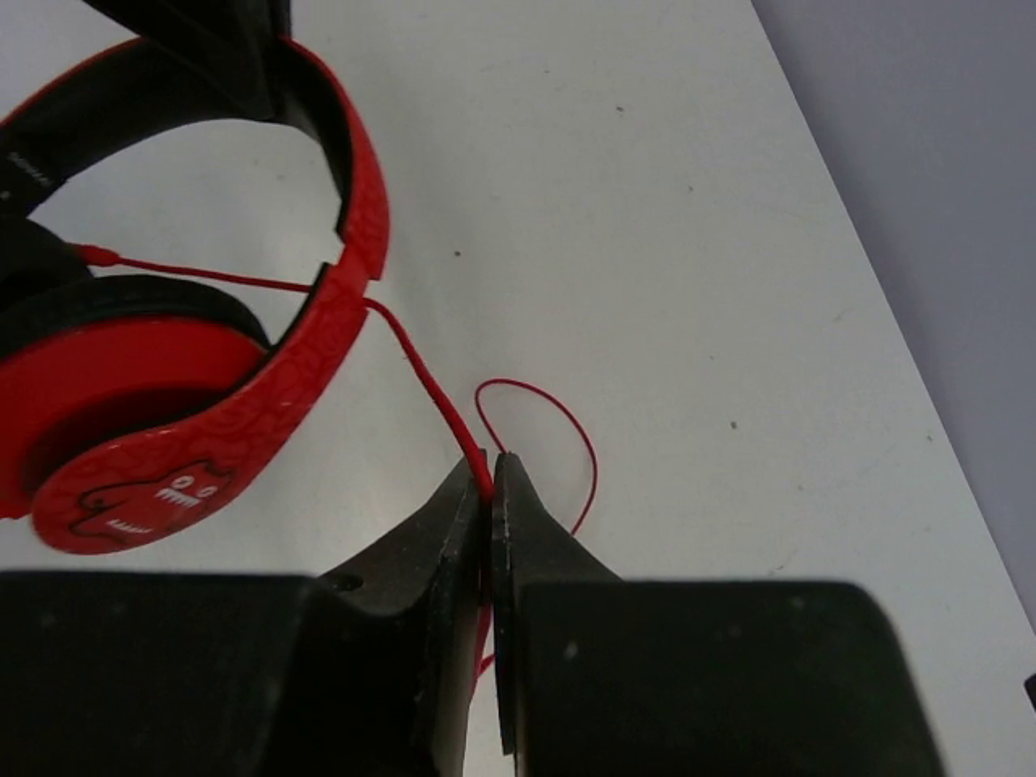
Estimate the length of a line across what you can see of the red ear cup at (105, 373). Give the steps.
True size ≈ 4.1 cm
Endpoints: (56, 288), (137, 428)
Size in the image = sqrt((137 - 56)^2 + (428 - 288)^2) = 162 px
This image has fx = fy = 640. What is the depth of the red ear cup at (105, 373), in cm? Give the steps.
Distance = focal length * true size / size in the image = 640 * 4.1 / 162 = 16.2 cm
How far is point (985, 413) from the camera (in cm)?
53.6
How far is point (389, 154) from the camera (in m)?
0.460
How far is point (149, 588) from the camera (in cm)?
3.4
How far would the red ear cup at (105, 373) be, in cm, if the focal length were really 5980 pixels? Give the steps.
Distance = focal length * true size / size in the image = 5980 * 4.1 / 162 = 151.3 cm
